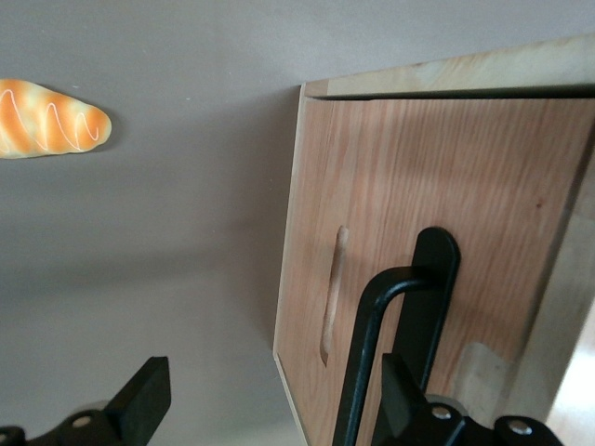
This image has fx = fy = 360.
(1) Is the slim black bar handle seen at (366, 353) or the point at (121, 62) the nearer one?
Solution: slim black bar handle seen at (366, 353)
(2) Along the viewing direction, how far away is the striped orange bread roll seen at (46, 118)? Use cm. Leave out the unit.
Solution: 29.6
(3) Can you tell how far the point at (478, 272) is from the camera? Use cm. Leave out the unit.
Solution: 14.4
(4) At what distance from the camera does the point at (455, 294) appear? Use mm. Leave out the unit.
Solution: 157
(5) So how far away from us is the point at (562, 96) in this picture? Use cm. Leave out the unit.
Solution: 11.6
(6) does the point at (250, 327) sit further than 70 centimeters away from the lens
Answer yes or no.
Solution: no
